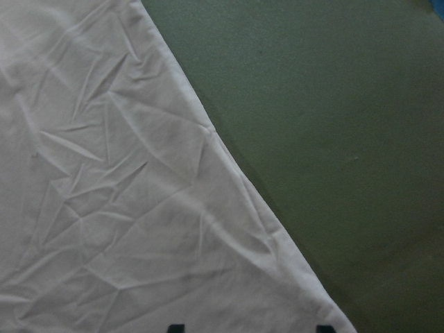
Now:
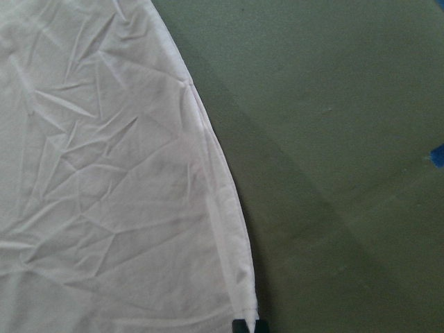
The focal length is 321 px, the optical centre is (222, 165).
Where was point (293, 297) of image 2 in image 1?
out of view
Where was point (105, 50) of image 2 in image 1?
[116, 91]
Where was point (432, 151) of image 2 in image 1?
out of view
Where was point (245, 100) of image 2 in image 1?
[263, 146]
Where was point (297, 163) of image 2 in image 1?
[321, 216]
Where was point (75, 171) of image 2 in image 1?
[79, 218]
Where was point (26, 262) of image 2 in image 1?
[20, 318]
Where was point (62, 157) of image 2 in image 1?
[65, 203]
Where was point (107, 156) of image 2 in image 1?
[113, 203]
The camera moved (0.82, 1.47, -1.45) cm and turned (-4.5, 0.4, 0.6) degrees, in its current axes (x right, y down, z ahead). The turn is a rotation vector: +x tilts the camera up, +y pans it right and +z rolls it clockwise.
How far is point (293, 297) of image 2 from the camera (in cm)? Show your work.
In image 1: out of view, so can't triangulate
Estimated depth ≈ 18.5 cm
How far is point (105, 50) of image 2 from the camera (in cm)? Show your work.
In image 1: (116, 91)
Lens distortion: small
Without the rotation = (116, 91) rotated by (4.5, -0.4, -0.6) degrees = (110, 65)
Shift in y = 65 − 50 = 15 px
Pixels from centre = 65 − 165 = -100 px
Depth = (focal length × move down − pixels from centre × move ahead) / shift = (321 × 1.47 − (-100) × (-1.45)) / 15 = (471.87 − 145) / 15 = 326.87 / 15 = 21.8 cm
